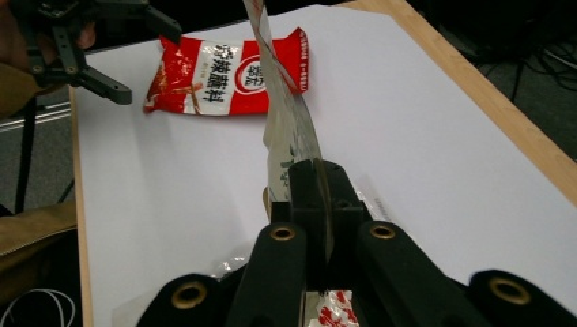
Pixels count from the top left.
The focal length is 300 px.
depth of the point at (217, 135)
Maybe 36.7cm.
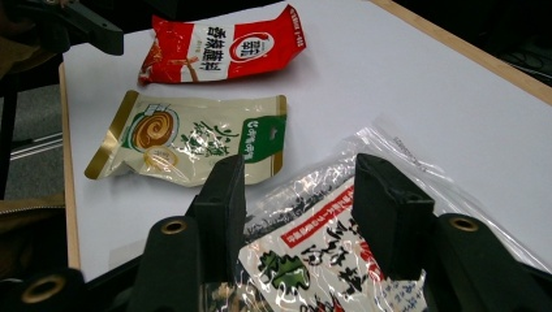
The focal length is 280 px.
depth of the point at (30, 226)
Maybe 27.2cm.
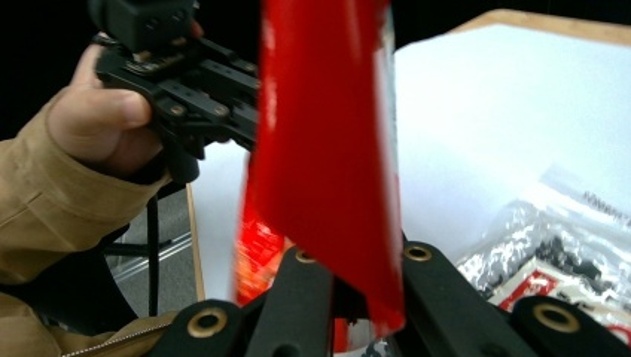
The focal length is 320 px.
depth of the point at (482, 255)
Maybe 22.3cm.
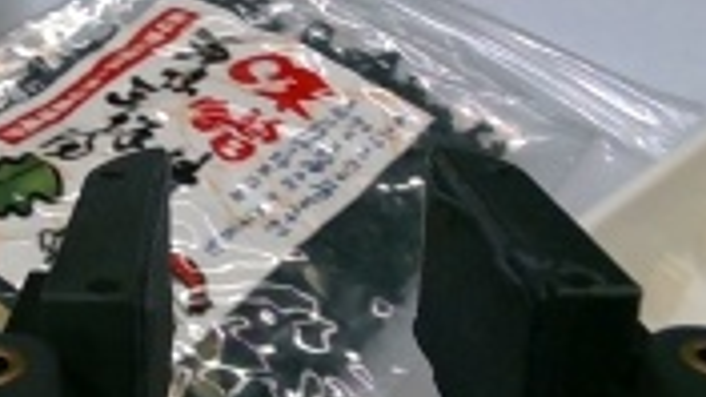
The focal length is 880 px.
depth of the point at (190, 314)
Maybe 18.9cm.
